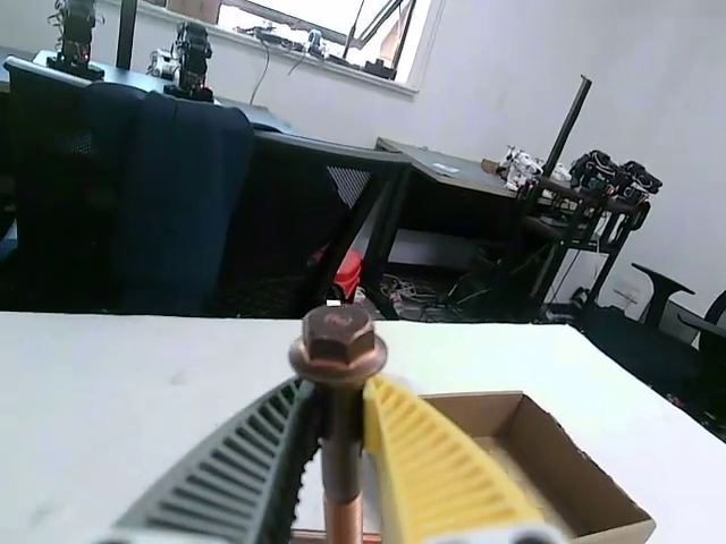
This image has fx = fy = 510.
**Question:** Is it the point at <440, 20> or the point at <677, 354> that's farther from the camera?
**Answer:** The farther one is the point at <440, 20>.

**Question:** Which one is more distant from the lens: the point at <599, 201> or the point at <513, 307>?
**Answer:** The point at <513, 307> sits farther back.

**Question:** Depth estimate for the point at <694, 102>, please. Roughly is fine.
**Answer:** 7 feet, roughly.

